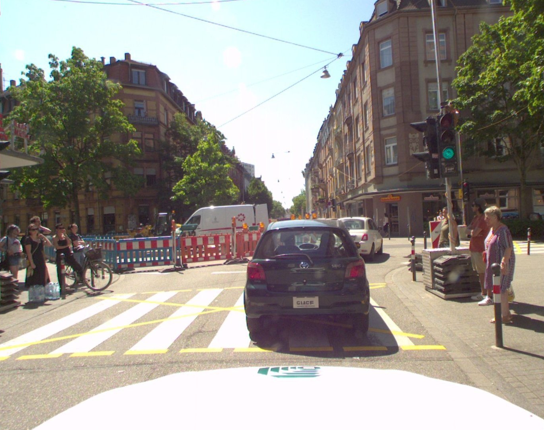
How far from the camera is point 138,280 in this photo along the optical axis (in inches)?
437

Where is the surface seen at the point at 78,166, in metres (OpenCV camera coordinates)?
(-17.12, -4.24, 34.91)

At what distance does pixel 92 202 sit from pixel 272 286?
4143 centimetres

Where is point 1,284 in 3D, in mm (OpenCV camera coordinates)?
(-5141, 1315, 7500)

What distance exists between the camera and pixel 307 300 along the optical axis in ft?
15.3

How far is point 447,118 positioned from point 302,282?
15.5 feet

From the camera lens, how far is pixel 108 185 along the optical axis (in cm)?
3563

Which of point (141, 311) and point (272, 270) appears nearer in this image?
point (272, 270)

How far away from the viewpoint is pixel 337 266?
4634 mm

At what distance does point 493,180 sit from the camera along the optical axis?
26557 millimetres

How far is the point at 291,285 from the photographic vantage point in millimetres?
4641

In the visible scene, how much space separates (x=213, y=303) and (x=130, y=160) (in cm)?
3147

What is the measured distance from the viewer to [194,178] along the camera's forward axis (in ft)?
114

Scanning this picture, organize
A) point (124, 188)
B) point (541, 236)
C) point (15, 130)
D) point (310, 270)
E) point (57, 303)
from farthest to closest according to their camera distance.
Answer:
point (124, 188) > point (541, 236) > point (15, 130) > point (57, 303) > point (310, 270)

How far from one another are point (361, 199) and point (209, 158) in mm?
13774

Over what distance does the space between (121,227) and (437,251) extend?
1471 inches

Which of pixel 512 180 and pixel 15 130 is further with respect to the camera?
pixel 512 180

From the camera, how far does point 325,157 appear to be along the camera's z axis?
218 ft

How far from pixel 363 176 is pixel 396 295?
26.6 meters

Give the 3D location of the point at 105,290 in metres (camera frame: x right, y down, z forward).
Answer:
(-4.12, 1.85, 9.70)

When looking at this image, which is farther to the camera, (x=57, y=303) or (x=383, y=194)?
(x=383, y=194)

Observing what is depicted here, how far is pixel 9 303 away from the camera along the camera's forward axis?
25.2 feet

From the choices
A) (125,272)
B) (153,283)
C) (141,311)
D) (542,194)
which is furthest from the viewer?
(542,194)
